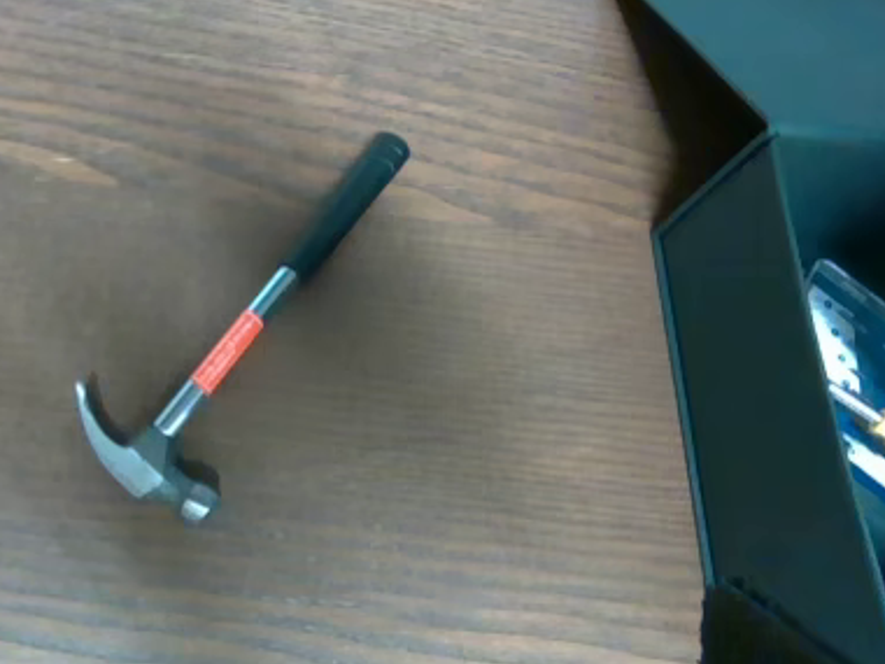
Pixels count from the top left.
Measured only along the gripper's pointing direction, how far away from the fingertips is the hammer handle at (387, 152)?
about 260 mm
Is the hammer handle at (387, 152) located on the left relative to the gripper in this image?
no
